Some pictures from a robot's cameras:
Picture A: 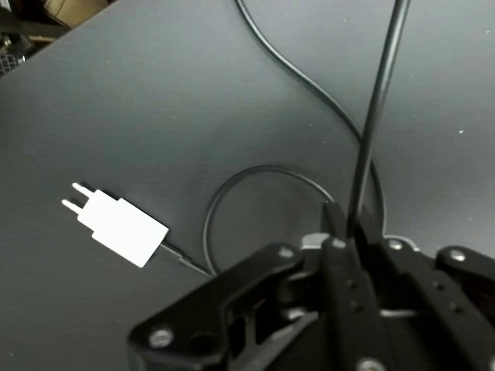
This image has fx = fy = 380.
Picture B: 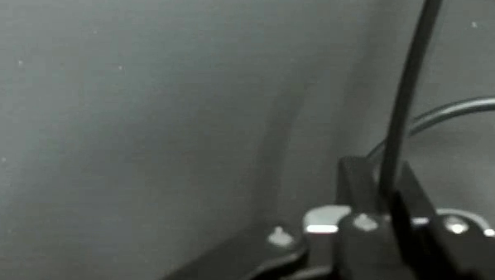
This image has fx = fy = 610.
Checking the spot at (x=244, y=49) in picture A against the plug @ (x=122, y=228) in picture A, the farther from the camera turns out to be the plug @ (x=122, y=228) in picture A.
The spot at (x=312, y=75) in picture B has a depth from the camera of 8.8 inches.
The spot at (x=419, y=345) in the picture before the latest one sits 3.3 inches from the camera.
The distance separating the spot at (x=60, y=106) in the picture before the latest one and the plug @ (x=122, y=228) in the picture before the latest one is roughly 4.4 inches.
